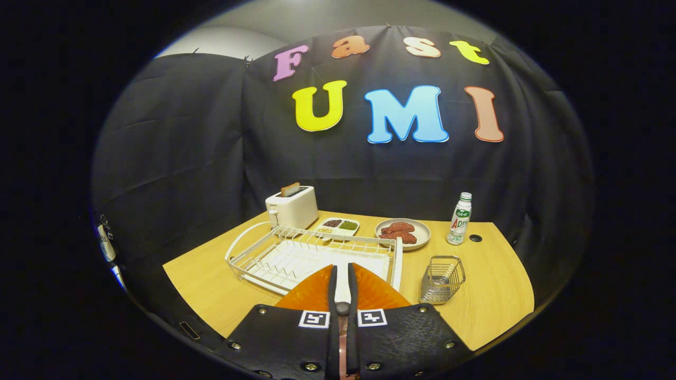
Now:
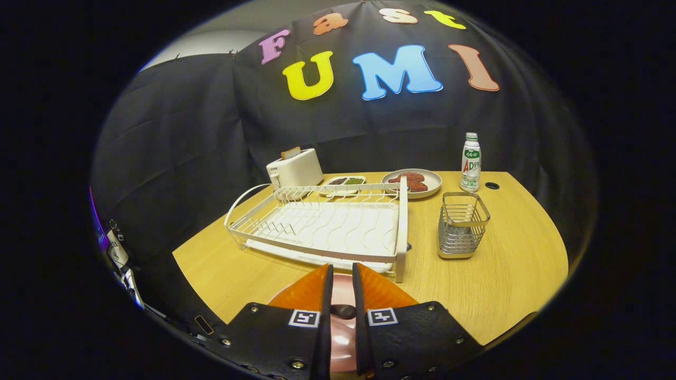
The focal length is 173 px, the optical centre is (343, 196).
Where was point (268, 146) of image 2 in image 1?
[264, 171]
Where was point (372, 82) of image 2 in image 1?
[380, 124]
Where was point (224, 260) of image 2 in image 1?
[220, 290]
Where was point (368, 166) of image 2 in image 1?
[363, 209]
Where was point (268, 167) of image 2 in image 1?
[267, 201]
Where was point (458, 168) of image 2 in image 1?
[448, 220]
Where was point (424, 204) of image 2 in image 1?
[411, 256]
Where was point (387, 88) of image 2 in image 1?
[394, 133]
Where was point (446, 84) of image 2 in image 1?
[452, 134]
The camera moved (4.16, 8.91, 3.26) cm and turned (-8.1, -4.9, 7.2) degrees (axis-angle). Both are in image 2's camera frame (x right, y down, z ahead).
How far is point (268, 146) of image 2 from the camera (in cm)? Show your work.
In image 1: (264, 171)
Lens distortion: too large to triangulate
Estimated depth ≈ 92.3 cm
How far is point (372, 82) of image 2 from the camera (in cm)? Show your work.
In image 1: (380, 124)
Lens distortion: too large to triangulate
Estimated depth ≈ 57.3 cm
